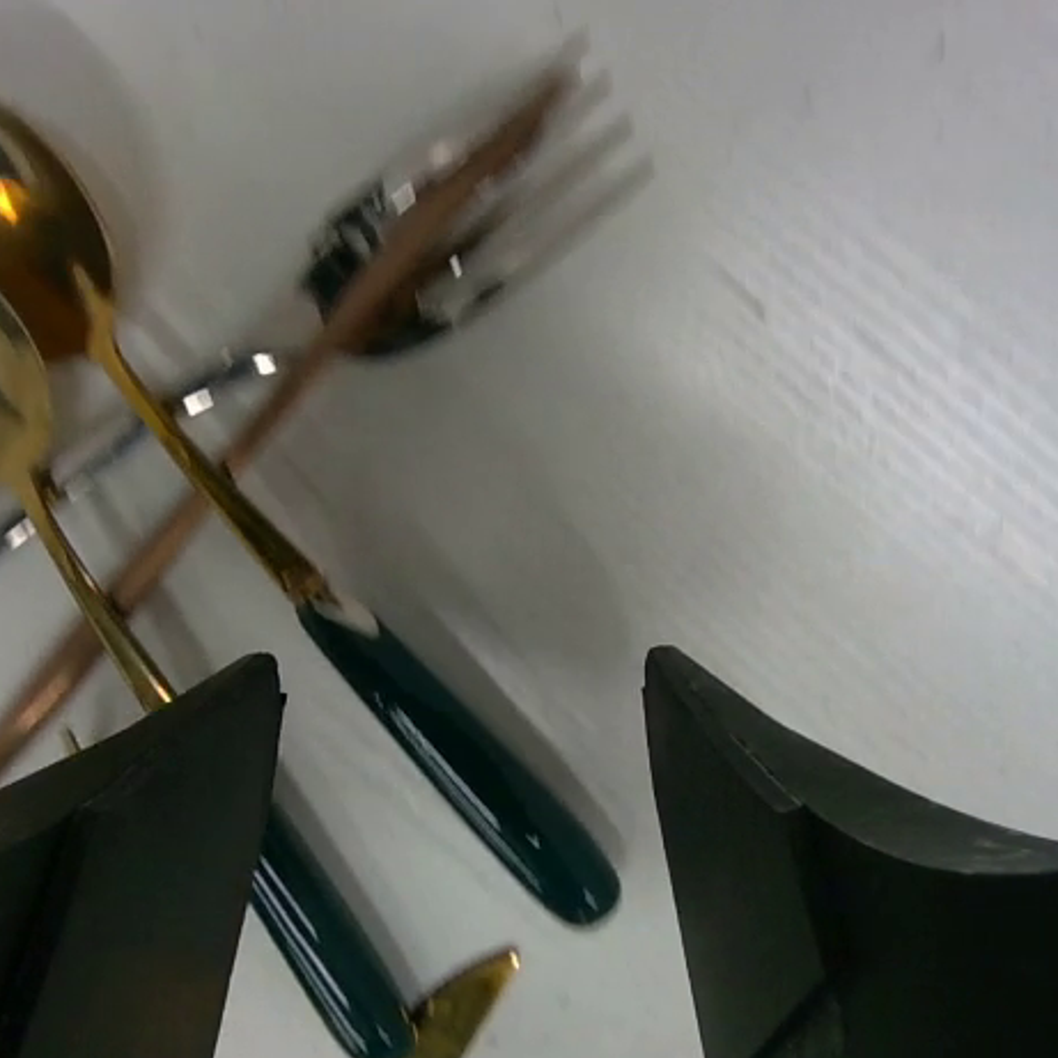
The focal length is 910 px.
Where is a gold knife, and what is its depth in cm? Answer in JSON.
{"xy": [455, 1010], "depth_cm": 18.8}
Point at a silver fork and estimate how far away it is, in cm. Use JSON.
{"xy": [542, 207], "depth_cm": 14.3}
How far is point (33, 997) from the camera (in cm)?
7.0
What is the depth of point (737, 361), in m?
0.15
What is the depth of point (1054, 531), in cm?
14.6
